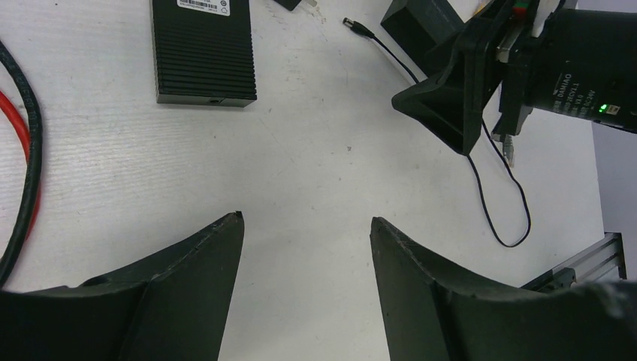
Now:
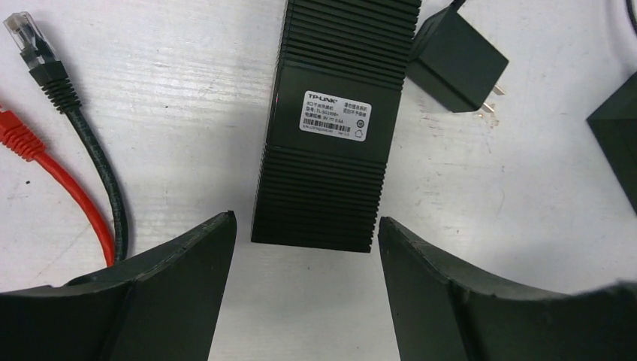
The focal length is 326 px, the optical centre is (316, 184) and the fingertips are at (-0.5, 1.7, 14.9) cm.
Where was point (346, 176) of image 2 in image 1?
[223, 42]
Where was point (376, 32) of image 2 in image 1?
out of view
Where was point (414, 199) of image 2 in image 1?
[283, 76]
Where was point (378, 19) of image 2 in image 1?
out of view
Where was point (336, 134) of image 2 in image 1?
[207, 10]
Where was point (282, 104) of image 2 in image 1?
out of view
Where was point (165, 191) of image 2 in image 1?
[70, 77]
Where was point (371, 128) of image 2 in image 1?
[232, 6]
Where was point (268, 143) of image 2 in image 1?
[155, 17]
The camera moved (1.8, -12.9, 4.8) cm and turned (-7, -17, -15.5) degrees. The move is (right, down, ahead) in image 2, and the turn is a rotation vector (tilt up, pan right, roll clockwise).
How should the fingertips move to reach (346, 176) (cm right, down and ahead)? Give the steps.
In image 1: (223, 42)
Lens distortion: small
Corrected for the turn = (223, 42) rotated by (7, 17, 15.5) degrees = (366, -12)
Shift in y = -12 - 176 = -188 px
Pixels from centre = -12 - 184 = -196 px
Depth = (focal length * move down - pixels from centre * move ahead) / shift = (326 * (-12.9) - (-196) * 4.8) / (-188) = (-4205.4 - (-940.8)) / (-188) = -3264.6 / (-188) = 17.4 cm
Right of the camera = (x - centre x) * depth / focal length = (346 - 316) * 17.4 / 326 = 1.6 cm
Down from the camera = (y - centre y) * depth / focal length = (176 - 184) * 17.4 / 326 = -0.4 cm
From the fingertips = (right, down, depth) - fingertips = (1.6, -0.4, 17.4) - (-0.5, 1.7, 14.9) = (2.1, -2.1, 2.5) cm
Between the fingers? no
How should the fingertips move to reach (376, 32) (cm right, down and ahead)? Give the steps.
In image 1: out of view, so can't triangulate
Depth by eye ≈ 16.2 cm
Right of the camera = (x - centre x) * depth / focal length = (376 - 316) * 16.2 / 326 = 3.0 cm
Down from the camera = (y - centre y) * depth / focal length = (32 - 184) * 16.2 / 326 = -7.6 cm
From the fingertips = (right, down, depth) - fingertips = (3.0, -7.6, 16.2) - (-0.5, 1.7, 14.9) = (3.5, -9.3, 1.3) cm
Between the fingers? no
